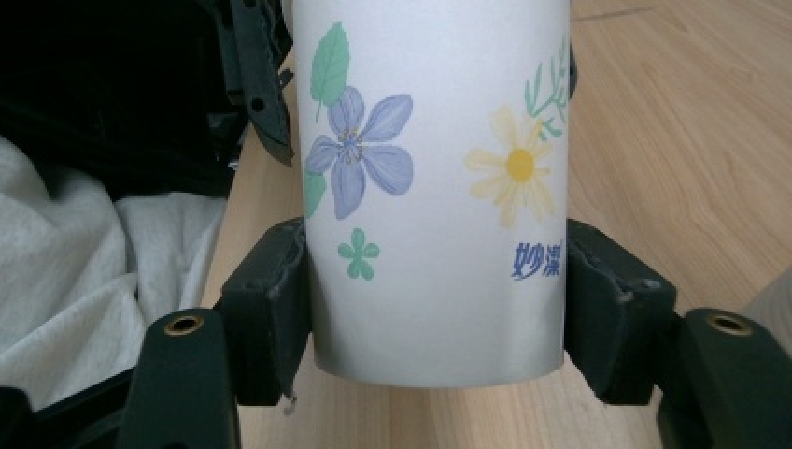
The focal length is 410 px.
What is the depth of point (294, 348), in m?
0.073
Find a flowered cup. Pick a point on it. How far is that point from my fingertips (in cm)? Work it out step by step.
Where the fingertips would meet: at (427, 247), depth ≈ 11.2 cm
Flowered cup: at (432, 77), depth ≈ 6.4 cm
Ahead = object depth - fingertip depth = 6.4 - 11.2 = -4.8 cm
Right of the fingertips ≈ -0.3 cm
Down from the fingertips ≈ -3.0 cm
Distance = sqrt(ahead^2 + right^2 + down^2) = sqrt((-4.8)^2 + (-0.3)^2 + (-3.0)^2) = 5.7 cm
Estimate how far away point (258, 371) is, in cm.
6.5
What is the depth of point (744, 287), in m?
0.208
